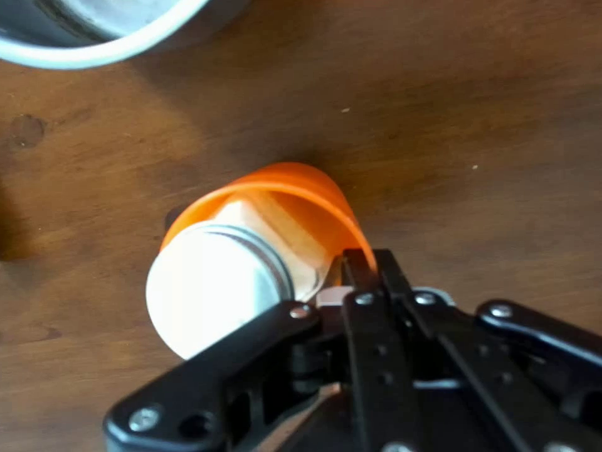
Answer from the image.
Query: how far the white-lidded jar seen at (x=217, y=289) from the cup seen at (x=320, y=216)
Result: 0.052m
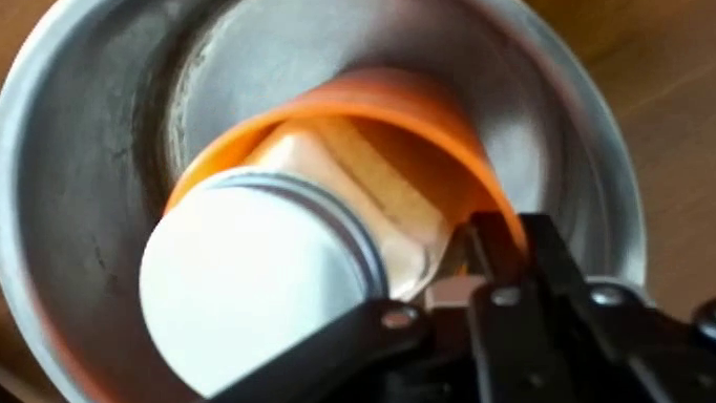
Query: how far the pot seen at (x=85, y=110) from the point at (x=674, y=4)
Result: 0.166m
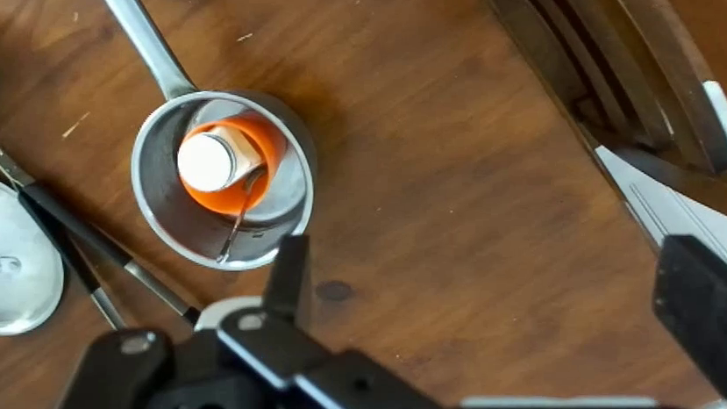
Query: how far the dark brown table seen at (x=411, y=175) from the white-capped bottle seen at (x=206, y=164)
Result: 0.192m
